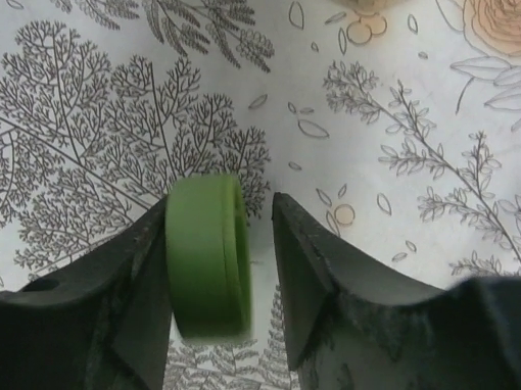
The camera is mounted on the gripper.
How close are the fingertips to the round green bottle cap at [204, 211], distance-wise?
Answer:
29mm in a straight line.
